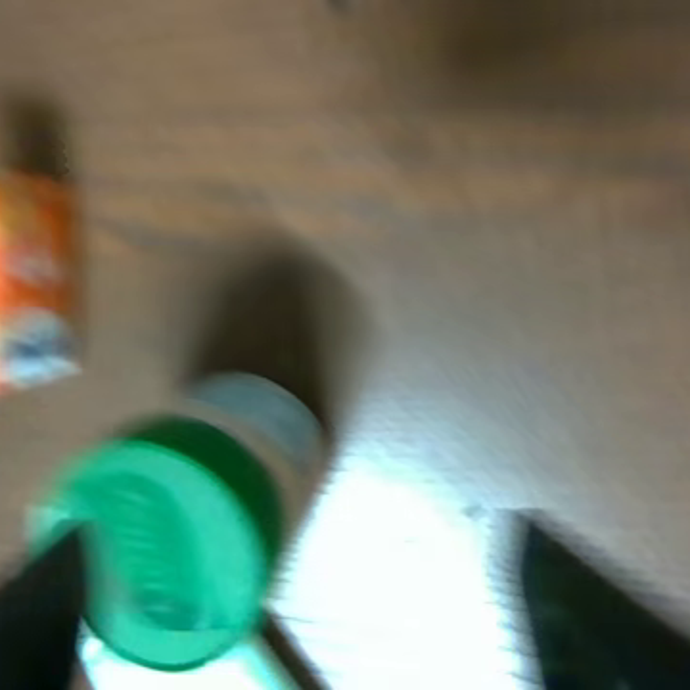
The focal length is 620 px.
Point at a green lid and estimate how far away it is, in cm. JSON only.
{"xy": [167, 491], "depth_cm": 15.6}
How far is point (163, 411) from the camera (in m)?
0.249
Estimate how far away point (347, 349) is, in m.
0.225
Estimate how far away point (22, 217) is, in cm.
21.7
